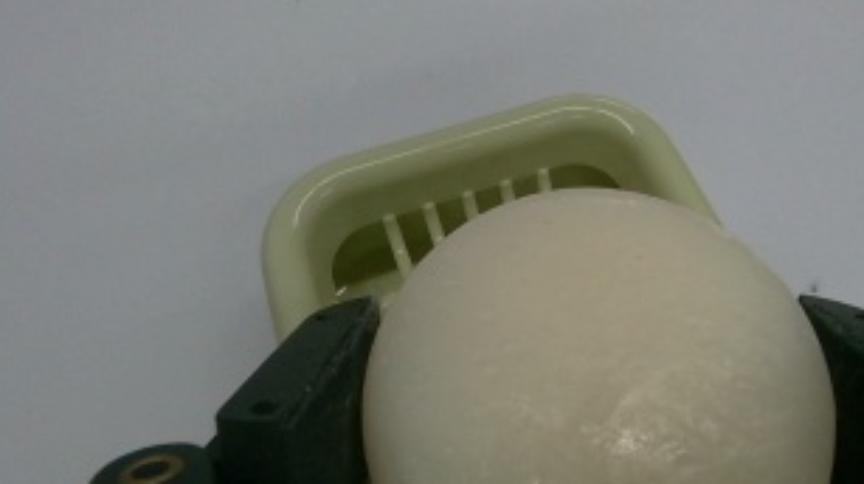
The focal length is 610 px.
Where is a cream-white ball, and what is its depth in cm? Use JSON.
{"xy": [600, 420], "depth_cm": 7.0}
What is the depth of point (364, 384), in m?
0.085
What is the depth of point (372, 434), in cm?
7.9
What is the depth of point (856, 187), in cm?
16.1
